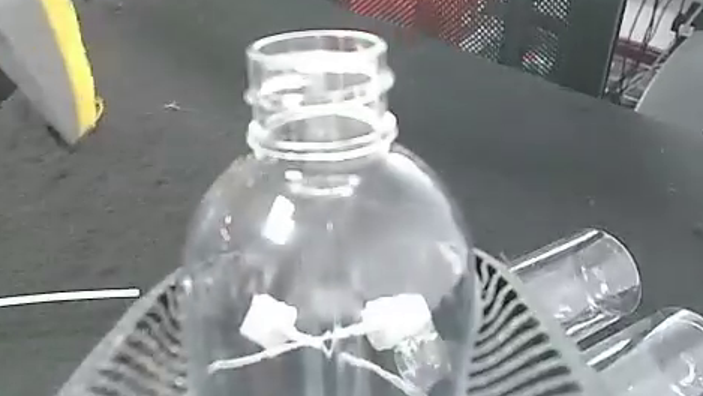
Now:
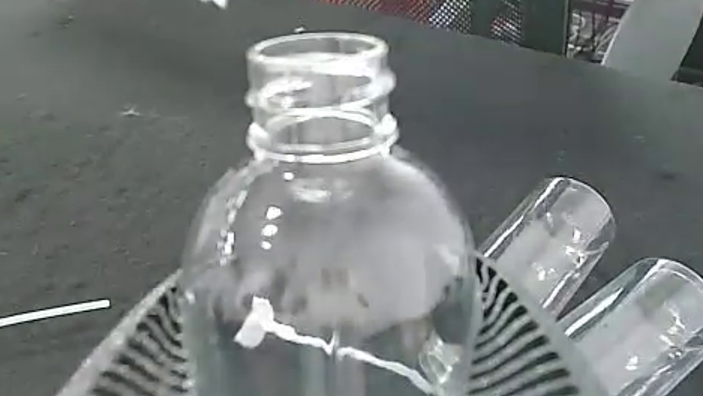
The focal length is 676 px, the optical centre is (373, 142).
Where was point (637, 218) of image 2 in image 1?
[661, 269]
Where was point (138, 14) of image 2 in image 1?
[186, 10]
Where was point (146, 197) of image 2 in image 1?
[181, 191]
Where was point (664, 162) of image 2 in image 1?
[692, 216]
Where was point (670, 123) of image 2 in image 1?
[701, 178]
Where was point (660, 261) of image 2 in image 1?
[681, 312]
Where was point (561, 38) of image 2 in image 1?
[600, 80]
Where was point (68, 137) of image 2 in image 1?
[110, 123]
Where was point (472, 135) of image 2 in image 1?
[504, 167]
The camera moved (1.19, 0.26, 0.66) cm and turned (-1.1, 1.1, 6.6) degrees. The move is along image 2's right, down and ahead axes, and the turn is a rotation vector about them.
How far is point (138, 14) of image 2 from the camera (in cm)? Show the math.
Match in image 1: (186, 10)
Lens distortion: small
With the camera's turn undone = (186, 10) rotated by (1.1, -1.1, -6.6) degrees = (156, 19)
Parallax in x = 156 - 138 = 18 px
Pixels from centre = 156 - 373 = -217 px
Depth = (focal length · move right - pixels from centre · move ahead) / parallax = (676 · 1.19 - (-217) · 0.66) / 18 = (804.44 - (-143.22)) / 18 = 947.66 / 18 = 52.6 cm
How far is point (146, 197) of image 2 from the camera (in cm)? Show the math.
Match in image 1: (181, 191)
Lens distortion: small
With the camera's turn undone = (181, 191) rotated by (1.1, -1.1, -6.6) degrees = (173, 201)
Parallax in x = 173 - 146 = 27 px
Pixels from centre = 173 - 373 = -200 px
Depth = (focal length · move right - pixels from centre · move ahead) / parallax = (676 · 1.19 - (-200) · 0.66) / 27 = (804.44 - (-132)) / 27 = 936.44 / 27 = 34.7 cm
